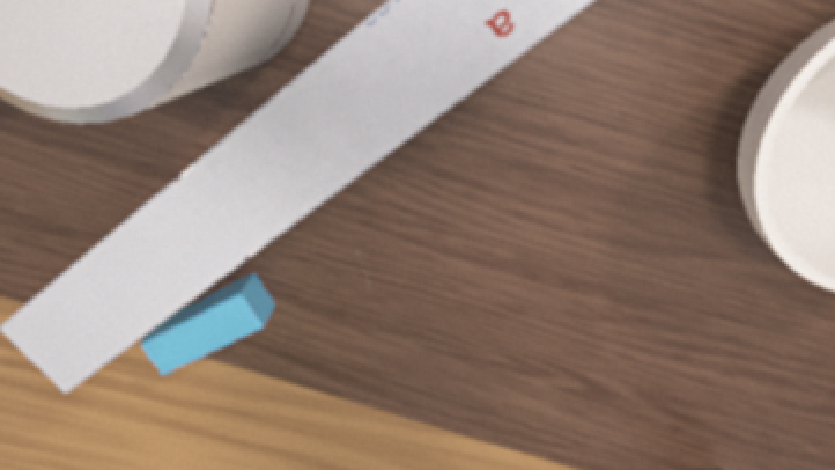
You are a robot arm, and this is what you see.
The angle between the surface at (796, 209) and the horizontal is 46°.
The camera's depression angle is 71°.
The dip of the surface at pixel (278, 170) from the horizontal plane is 0°.
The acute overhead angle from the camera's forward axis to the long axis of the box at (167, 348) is 59°.
